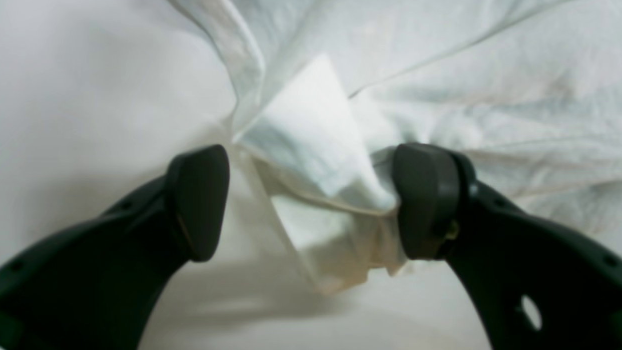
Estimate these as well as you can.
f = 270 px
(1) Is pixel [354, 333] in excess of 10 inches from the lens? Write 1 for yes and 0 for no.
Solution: 0
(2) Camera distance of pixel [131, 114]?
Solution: About 6.8 inches.
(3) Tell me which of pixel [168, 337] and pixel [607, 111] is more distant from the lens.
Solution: The farther one is pixel [168, 337].
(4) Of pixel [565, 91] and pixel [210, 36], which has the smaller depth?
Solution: Pixel [565, 91] is in front.
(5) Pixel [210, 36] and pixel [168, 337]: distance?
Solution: The distance is about 9.2 inches.
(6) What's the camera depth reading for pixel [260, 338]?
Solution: It's roughly 7.7 inches from the lens.
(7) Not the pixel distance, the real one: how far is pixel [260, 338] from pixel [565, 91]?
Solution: Somewhere around 8.8 inches.
